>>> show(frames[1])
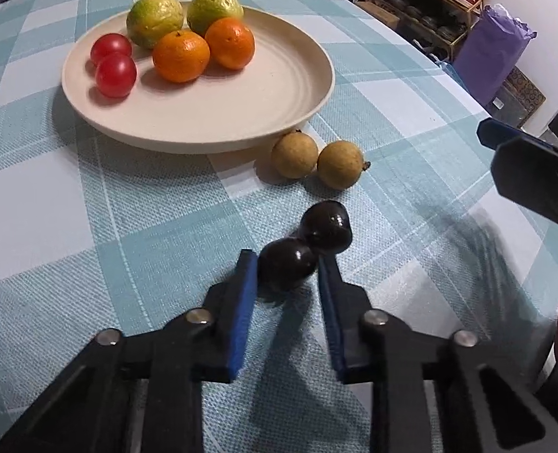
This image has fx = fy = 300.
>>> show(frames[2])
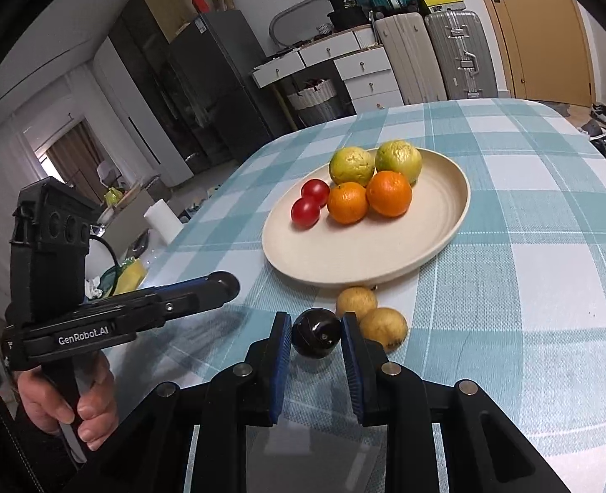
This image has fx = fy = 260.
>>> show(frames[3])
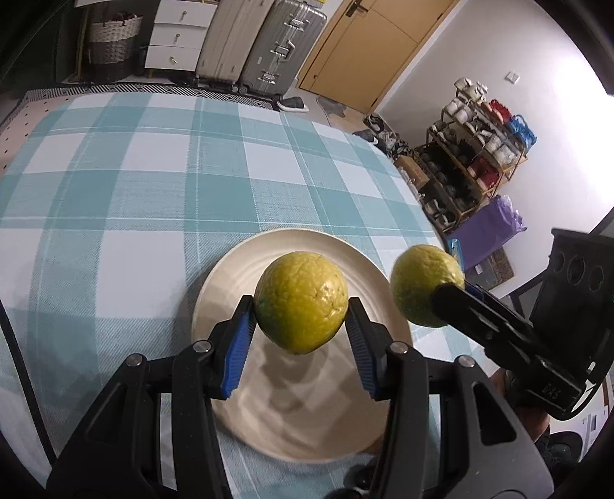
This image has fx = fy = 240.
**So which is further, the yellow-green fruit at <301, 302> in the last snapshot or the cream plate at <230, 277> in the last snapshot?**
The cream plate

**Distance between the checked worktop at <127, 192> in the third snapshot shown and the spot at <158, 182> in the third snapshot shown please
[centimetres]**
~3.5 centimeters

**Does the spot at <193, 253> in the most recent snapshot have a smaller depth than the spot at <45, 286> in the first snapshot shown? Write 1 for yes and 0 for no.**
0

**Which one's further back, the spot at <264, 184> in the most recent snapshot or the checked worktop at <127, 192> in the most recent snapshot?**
The spot at <264, 184> in the most recent snapshot

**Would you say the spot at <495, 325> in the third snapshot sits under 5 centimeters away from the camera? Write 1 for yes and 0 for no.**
0

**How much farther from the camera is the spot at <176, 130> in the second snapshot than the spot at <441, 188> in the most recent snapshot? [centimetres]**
92.2 centimeters

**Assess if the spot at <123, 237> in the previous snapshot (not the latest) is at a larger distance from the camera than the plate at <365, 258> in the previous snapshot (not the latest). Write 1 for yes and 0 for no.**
1

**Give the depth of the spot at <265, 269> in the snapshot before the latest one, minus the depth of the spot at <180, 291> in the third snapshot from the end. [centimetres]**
12.6 centimeters

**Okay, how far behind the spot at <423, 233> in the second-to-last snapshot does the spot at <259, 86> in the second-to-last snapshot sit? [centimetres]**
~144.3 centimeters

